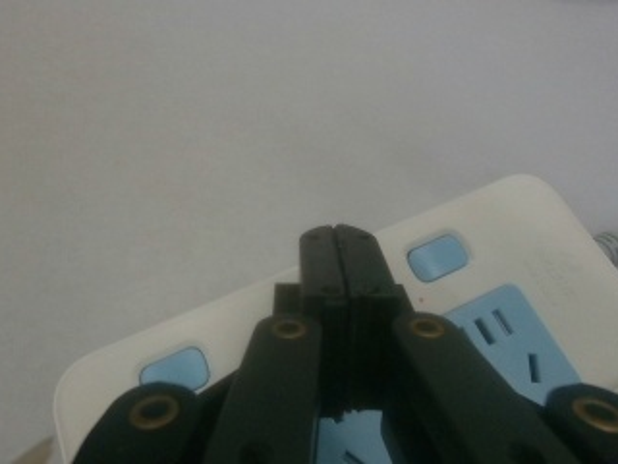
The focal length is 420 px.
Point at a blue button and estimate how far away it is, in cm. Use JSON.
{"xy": [437, 256], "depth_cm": 12.9}
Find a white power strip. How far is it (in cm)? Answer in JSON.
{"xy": [501, 246], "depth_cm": 13.1}
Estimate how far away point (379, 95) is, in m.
0.191
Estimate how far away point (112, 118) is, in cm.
18.1
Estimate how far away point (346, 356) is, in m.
0.078
